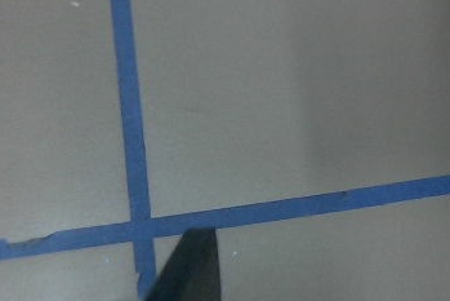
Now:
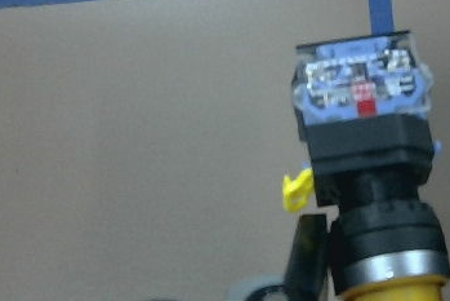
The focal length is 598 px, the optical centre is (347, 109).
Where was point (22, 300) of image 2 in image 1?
[302, 41]
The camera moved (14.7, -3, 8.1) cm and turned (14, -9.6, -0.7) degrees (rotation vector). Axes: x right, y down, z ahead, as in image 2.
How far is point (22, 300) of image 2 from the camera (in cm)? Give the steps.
In image 1: (302, 41)
Lens distortion: small
Corrected for the turn = (302, 41) rotated by (-14, 9.6, 0.7) degrees = (403, 188)
Disparity in x = 403 − 22 = 381 px
Pixels from centre = 403 − 347 = 56 px
Depth = (focal length × move right − pixels from centre × move ahead) / disparity = (598 × 14.7 − 56 × 8.1) / 381 = (8790.6 − 453.6) / 381 = 8337 / 381 = 21.9 cm
